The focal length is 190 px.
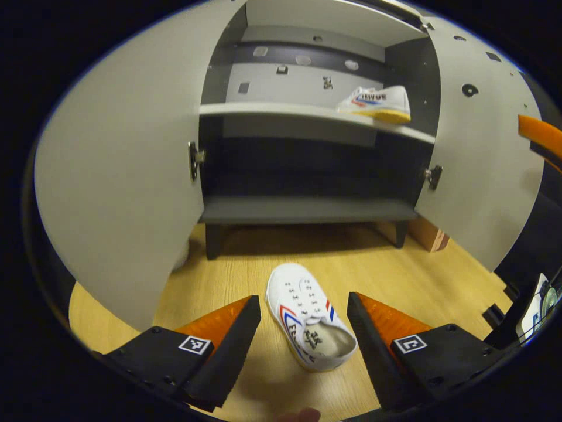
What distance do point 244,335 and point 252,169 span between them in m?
0.40

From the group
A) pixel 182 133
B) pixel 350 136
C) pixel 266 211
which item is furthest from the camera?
pixel 350 136

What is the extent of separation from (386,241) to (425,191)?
0.15 metres

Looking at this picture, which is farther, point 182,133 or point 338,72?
point 338,72

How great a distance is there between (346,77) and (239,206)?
1.356 feet

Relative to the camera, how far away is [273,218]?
0.920 ft

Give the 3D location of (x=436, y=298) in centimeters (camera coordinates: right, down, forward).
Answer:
(27.8, 18.4, 21.9)

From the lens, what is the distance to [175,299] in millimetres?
227

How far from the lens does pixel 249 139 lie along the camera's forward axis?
15.84 inches

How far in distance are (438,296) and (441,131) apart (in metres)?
0.36

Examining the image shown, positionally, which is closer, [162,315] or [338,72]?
[162,315]

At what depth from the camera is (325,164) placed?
452 mm

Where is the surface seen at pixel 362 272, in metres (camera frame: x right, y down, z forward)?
(0.141, 0.124, 0.291)

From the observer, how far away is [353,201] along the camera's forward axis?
33.1 cm

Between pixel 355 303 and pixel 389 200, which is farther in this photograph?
pixel 389 200

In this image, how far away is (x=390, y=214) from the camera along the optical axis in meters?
0.30

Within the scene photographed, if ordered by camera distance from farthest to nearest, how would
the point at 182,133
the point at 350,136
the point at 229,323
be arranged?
the point at 350,136 > the point at 182,133 > the point at 229,323

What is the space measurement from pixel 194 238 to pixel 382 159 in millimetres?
505

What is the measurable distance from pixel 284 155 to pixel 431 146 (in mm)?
332

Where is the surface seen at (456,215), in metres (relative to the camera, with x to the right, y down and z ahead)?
(0.301, 0.009, 0.219)

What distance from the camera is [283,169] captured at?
44.6cm

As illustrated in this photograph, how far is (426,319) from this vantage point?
183 mm

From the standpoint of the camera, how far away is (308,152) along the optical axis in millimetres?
433
